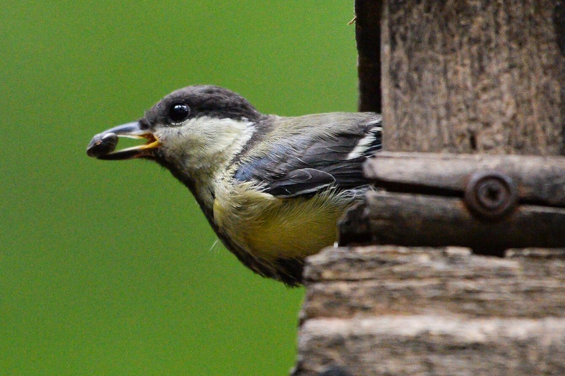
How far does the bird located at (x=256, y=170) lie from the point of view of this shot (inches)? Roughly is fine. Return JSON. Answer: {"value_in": 10}
